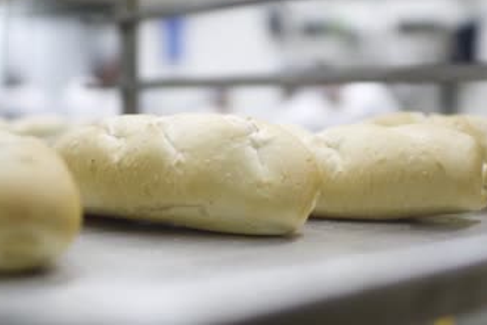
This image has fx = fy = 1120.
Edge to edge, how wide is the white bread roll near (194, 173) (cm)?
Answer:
Around 7.2cm, I'd say.
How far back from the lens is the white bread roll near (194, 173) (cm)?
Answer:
Approximately 71.3cm.
